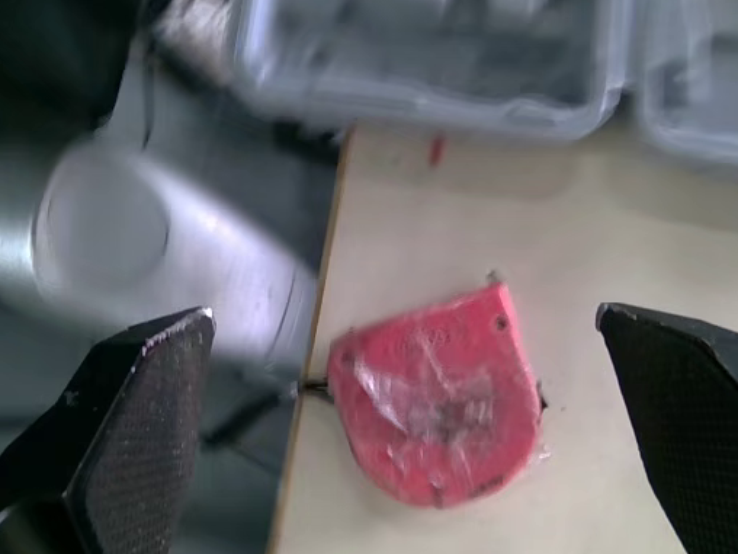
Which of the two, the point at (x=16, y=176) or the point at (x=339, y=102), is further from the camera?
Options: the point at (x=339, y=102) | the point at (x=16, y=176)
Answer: the point at (x=16, y=176)
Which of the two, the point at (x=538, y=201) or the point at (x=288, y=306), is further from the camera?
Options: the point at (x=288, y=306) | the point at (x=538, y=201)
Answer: the point at (x=288, y=306)
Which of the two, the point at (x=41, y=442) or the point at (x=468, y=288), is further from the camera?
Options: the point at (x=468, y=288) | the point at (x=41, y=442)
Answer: the point at (x=468, y=288)
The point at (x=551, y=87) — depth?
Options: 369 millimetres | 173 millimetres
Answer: 173 millimetres
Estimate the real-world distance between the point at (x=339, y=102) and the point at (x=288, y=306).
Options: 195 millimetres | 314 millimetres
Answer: 195 millimetres
